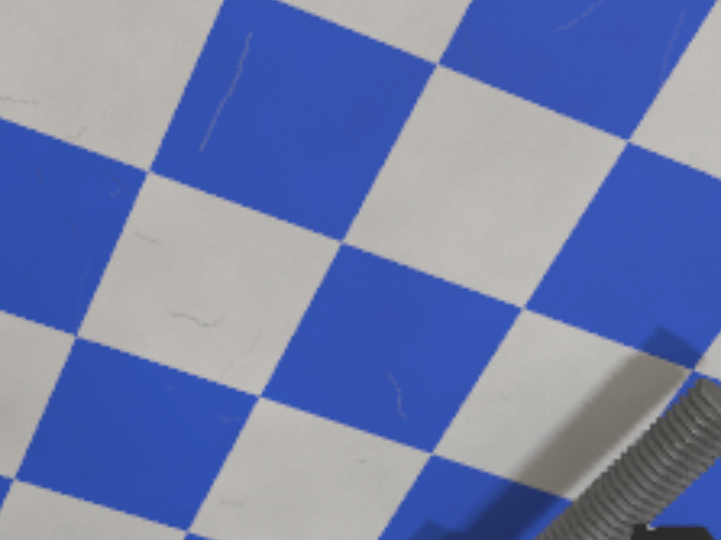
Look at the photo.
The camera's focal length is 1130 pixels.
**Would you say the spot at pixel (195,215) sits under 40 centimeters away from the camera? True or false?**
true

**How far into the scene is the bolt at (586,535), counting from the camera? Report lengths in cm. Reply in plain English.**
The depth is 28.8 centimeters.

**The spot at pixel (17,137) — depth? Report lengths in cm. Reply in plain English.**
23.7 centimeters from the camera.

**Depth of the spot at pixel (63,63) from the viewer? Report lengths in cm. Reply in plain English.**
23.0 centimeters from the camera.

